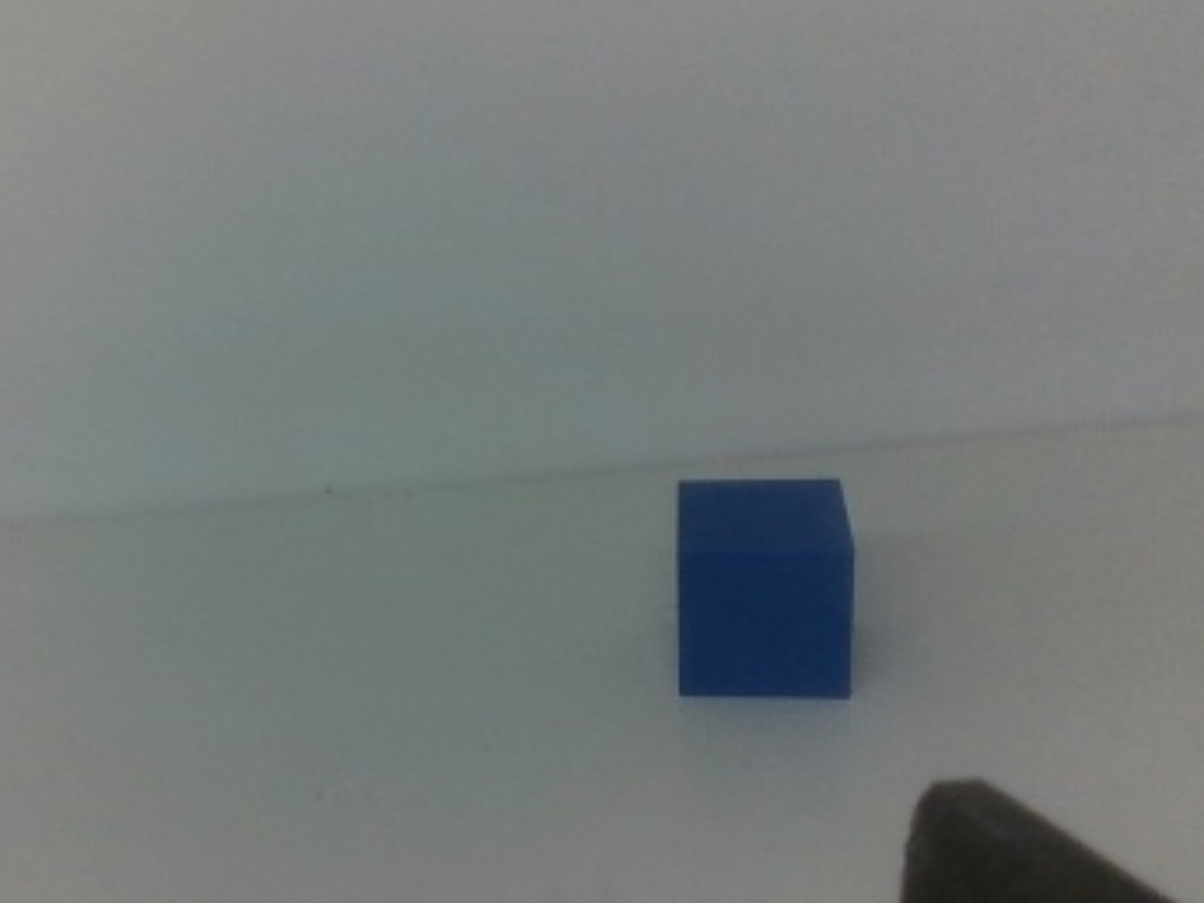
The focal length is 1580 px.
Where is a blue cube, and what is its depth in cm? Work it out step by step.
Location: (761, 586)
Edge pixels: (764, 481), (764, 698)
Size in the image = 698 - 481 = 217 px
True size ≈ 7.0 cm
Distance from the camera = focal length · true size / size in the image = 1580 · 7.0 / 217 = 51.0 cm
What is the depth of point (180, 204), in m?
0.615
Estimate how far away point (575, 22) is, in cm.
58.5
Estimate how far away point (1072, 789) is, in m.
0.431
